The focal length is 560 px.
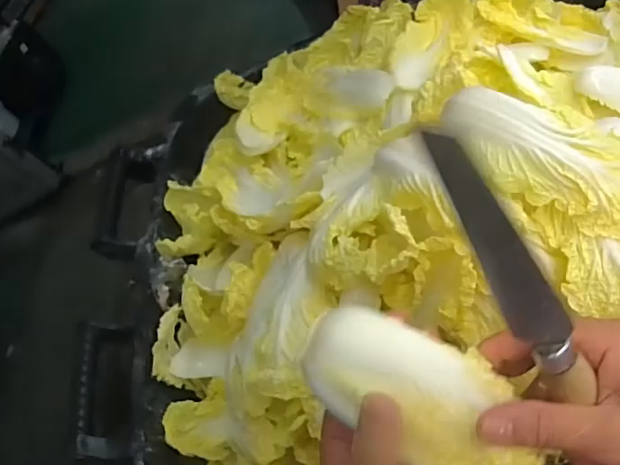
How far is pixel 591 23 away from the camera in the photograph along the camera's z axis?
1.453ft

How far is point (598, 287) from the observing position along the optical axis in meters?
0.283

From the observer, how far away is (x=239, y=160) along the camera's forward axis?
558 millimetres

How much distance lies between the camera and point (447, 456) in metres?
0.227

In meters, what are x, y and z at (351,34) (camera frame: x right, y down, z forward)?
(0.038, -0.211, 0.564)

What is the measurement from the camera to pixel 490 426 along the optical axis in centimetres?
21.5

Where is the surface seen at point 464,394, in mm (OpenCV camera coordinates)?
(66, 70, 228)

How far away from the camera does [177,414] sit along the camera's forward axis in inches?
20.29

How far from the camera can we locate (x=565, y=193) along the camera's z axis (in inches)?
11.41

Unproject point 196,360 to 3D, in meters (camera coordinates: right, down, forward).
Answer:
(-0.116, 0.124, 0.539)

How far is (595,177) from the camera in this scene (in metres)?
0.282

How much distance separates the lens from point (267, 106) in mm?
574
